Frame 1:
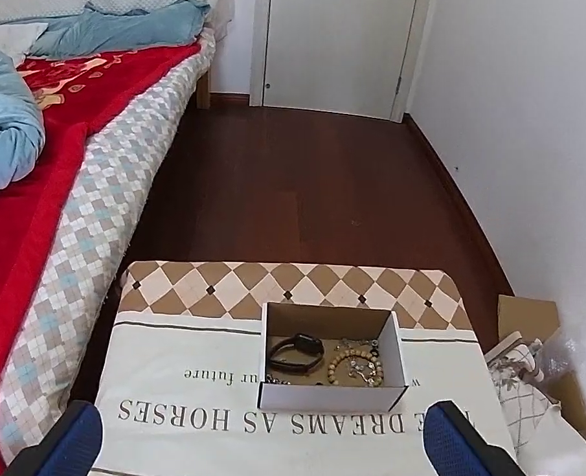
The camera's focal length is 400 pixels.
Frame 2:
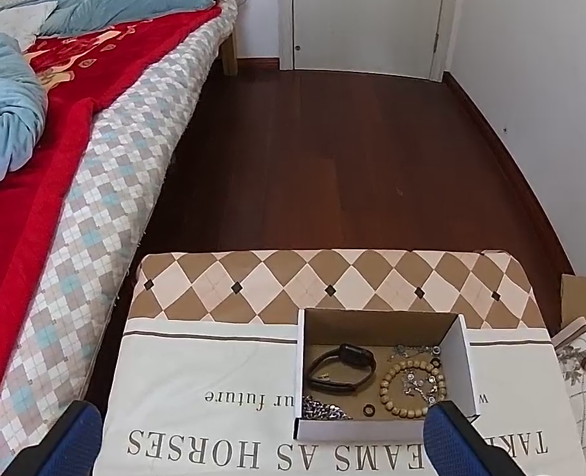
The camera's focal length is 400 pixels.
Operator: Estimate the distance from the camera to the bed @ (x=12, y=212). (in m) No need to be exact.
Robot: 0.5
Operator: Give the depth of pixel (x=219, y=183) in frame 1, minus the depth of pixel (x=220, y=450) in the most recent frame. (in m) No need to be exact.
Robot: 1.3
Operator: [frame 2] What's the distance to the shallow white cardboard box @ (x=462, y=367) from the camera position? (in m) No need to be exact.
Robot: 0.4
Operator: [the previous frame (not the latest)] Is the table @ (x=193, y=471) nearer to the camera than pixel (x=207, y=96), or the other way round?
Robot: table @ (x=193, y=471)
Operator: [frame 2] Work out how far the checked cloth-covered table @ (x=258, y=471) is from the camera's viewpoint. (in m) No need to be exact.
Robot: 0.3
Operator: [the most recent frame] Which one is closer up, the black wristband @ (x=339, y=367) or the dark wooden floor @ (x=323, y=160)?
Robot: black wristband
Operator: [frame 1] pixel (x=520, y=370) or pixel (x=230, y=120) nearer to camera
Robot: pixel (x=520, y=370)
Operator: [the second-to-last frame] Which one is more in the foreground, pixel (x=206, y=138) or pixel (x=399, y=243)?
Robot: pixel (x=399, y=243)
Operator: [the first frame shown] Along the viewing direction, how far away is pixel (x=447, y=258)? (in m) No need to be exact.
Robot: 1.5
